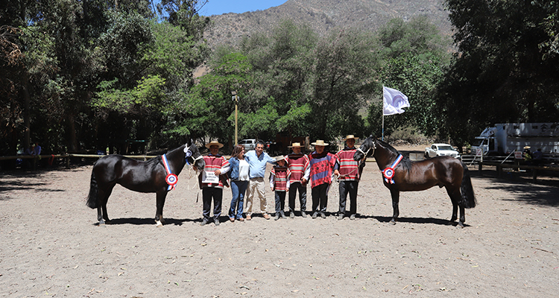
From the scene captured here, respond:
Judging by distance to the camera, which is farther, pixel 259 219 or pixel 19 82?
pixel 19 82

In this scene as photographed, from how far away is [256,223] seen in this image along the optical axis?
25.4 ft

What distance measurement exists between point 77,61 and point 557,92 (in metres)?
27.7

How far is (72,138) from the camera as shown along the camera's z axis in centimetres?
2552

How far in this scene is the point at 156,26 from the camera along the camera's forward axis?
31453mm

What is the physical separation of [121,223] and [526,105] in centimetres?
2467

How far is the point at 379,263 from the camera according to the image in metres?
5.29

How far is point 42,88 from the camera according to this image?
20.7 m

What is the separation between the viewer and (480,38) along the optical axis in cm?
1986

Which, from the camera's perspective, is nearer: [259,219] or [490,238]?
[490,238]

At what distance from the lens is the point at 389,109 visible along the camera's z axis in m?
20.7

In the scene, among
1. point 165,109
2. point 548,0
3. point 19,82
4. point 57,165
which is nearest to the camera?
point 548,0

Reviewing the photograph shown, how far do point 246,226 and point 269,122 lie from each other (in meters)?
24.6

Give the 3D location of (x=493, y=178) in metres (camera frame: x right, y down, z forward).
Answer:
(10.71, 1.48, 17.67)

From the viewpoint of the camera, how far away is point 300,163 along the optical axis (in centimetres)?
809

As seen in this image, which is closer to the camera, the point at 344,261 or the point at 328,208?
the point at 344,261

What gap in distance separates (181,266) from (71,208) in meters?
6.09

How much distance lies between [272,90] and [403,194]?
2379 cm

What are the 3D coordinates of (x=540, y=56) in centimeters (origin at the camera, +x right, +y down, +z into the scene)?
(1072, -378, 1445)

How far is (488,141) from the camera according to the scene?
24234 millimetres

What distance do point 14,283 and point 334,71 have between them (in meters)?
29.8

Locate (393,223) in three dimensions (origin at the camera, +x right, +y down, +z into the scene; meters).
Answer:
(2.51, 1.62, 7.71)

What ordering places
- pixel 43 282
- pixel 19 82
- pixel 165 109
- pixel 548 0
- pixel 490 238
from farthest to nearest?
pixel 165 109
pixel 19 82
pixel 548 0
pixel 490 238
pixel 43 282
